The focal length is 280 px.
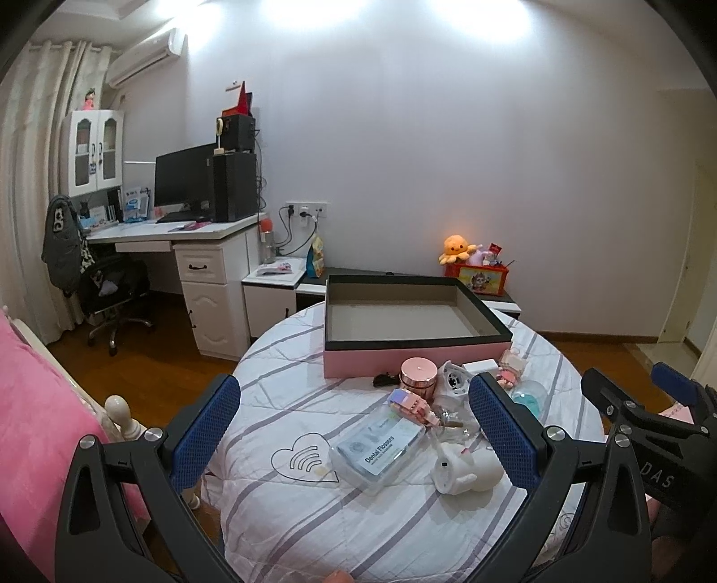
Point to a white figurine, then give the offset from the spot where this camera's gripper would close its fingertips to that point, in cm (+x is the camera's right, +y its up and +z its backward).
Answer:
(466, 469), offset (10.1, -11.8, -6.2)

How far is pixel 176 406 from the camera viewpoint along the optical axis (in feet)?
3.481

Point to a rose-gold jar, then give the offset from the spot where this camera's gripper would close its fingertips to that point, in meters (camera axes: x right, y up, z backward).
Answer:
[418,373], offset (0.078, -0.057, -0.179)

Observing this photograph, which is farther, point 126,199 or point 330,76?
point 126,199

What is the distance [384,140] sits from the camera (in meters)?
1.351

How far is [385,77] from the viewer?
46.71 inches

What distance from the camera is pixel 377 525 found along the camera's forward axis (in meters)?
0.176

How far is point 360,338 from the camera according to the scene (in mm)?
444

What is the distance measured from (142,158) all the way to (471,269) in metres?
2.478

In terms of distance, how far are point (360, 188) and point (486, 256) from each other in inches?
32.12

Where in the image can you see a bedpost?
(119, 411)

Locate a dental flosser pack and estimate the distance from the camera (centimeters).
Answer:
(380,449), 22.6 centimeters

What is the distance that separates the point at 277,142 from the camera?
1.411 m

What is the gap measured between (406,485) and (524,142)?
176.9 centimetres

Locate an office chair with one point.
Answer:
(112, 296)

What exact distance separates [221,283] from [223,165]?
0.595 m

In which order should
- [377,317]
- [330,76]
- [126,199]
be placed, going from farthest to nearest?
[126,199]
[330,76]
[377,317]

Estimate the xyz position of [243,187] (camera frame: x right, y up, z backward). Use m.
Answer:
(-0.588, 0.582, -1.333)

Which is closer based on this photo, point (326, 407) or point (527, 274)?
point (326, 407)

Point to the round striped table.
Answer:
(291, 404)

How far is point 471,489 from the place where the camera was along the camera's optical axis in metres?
0.203

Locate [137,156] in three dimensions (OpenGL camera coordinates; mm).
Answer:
(-1718, 1112, -1503)

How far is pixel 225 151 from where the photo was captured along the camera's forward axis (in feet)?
3.821
